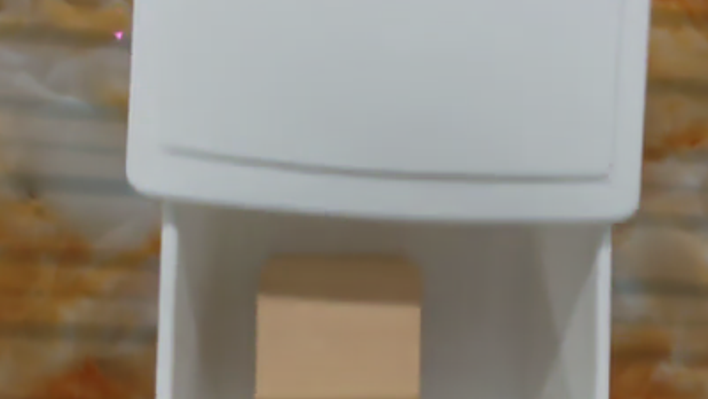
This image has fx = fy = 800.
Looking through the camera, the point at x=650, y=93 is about 18.4 inches away.
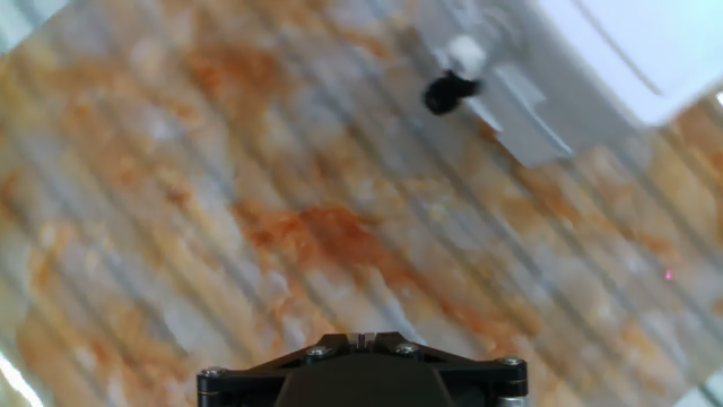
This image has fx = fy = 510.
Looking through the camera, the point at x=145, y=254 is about 17.5 inches away.
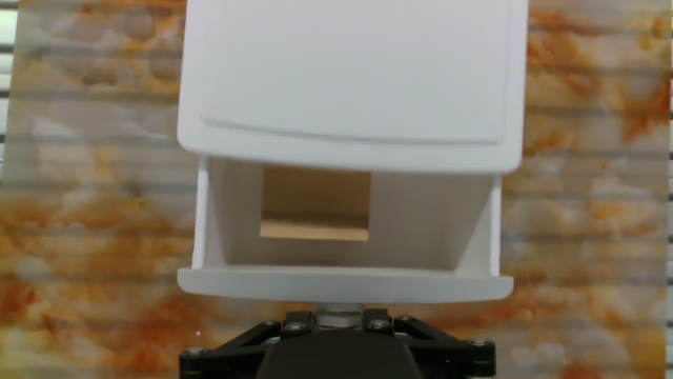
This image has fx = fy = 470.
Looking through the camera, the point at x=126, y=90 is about 16.6 inches away.
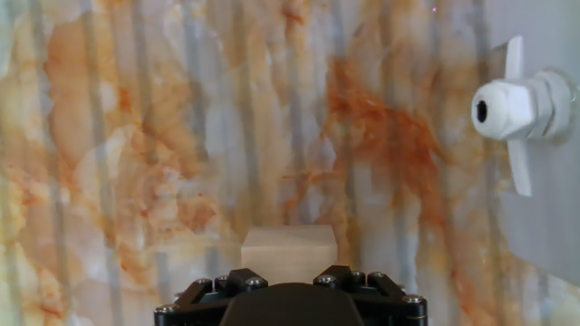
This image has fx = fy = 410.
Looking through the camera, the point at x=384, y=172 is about 13.5 inches away.
